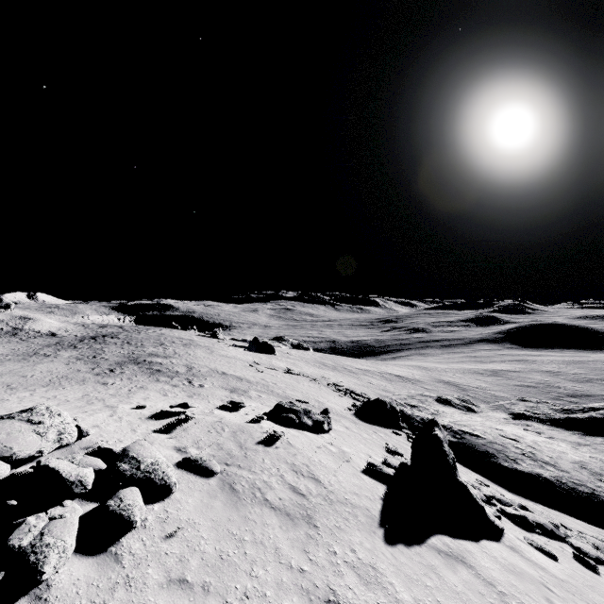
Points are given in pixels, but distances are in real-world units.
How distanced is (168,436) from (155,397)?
758 centimetres

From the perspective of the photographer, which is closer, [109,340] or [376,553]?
[376,553]

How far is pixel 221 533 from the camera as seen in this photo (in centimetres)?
657

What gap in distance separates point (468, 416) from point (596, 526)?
16.7 metres

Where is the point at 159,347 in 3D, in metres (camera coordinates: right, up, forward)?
(-18.95, -6.07, 40.03)

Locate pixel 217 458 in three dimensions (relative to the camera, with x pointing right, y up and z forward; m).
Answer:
(-2.72, -5.03, 9.73)

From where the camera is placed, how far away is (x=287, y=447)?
11.5 meters

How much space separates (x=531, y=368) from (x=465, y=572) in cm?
8556

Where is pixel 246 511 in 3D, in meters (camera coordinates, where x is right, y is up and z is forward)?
(-1.36, -5.16, 7.46)

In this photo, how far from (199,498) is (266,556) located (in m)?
2.16

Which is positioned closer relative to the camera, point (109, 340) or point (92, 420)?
point (92, 420)

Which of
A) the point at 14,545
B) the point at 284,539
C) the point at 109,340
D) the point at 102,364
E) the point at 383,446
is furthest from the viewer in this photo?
the point at 109,340

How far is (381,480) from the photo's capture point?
11.3m

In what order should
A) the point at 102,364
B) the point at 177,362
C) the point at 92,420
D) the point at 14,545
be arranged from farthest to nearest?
the point at 177,362 > the point at 102,364 > the point at 92,420 > the point at 14,545

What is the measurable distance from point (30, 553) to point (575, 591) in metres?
13.2

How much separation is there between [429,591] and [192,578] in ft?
17.0

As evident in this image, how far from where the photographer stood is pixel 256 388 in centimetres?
2483

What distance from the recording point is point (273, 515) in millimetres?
7578

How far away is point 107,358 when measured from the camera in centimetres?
3144

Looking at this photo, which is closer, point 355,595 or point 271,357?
point 355,595

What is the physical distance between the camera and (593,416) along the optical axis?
30.1 metres

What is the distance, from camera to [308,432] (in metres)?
14.5

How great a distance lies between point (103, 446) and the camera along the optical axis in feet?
25.7
